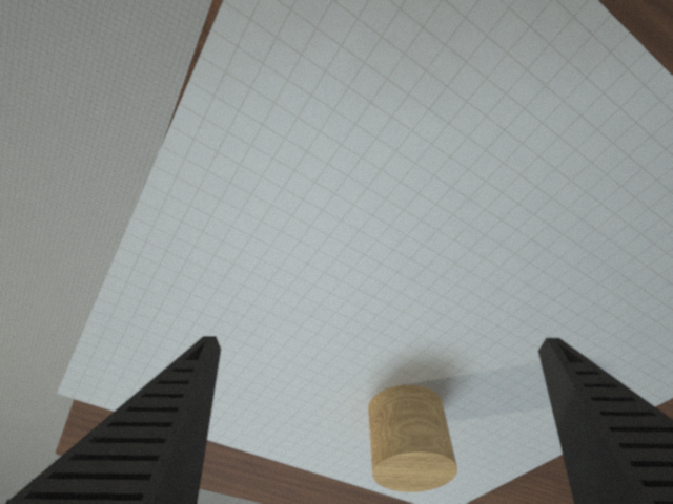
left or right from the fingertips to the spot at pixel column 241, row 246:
left
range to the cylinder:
252 mm
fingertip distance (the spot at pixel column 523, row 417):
236 mm
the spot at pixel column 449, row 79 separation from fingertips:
107 mm
